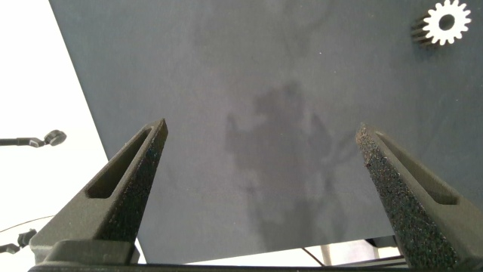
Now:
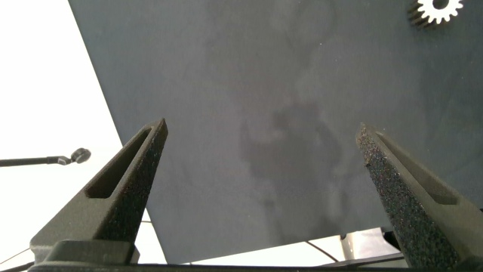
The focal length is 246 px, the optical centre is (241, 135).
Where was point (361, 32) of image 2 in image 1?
[363, 45]
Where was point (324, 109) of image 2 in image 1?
[319, 121]
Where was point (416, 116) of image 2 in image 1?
[409, 135]
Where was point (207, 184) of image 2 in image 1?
[192, 189]
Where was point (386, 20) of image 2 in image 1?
[389, 34]
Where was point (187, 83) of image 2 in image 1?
[175, 83]
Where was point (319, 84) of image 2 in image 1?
[315, 95]
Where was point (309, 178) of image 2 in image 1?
[298, 189]
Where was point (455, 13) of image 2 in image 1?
[459, 36]
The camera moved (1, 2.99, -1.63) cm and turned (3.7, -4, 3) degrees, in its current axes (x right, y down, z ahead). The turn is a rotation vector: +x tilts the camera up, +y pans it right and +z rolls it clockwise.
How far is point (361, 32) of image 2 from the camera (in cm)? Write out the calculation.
Match in image 1: (363, 45)
Lens distortion: small
Corrected for the turn = (363, 45) rotated by (-3.7, 4, -3) degrees = (378, 53)
Parallax in y = 53 − 32 = 21 px
Pixels from centre = 53 − 135 = -82 px
Depth = (focal length × move down − pixels from centre × move ahead) / parallax = (246 × 2.99 − (-82) × (-1.63)) / 21 = (735.54 − 133.66) / 21 = 601.88 / 21 = 28.7 cm
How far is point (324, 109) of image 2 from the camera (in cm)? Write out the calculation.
Match in image 1: (319, 121)
Lens distortion: small
Corrected for the turn = (319, 121) rotated by (-3.7, 4, -3) degrees = (338, 132)
Parallax in y = 132 − 109 = 23 px
Pixels from centre = 132 − 135 = -3 px
Depth = (focal length × move down − pixels from centre × move ahead) / parallax = (246 × 2.99 − (-3) × (-1.63)) / 23 = (735.54 − 4.89) / 23 = 730.65 / 23 = 31.8 cm
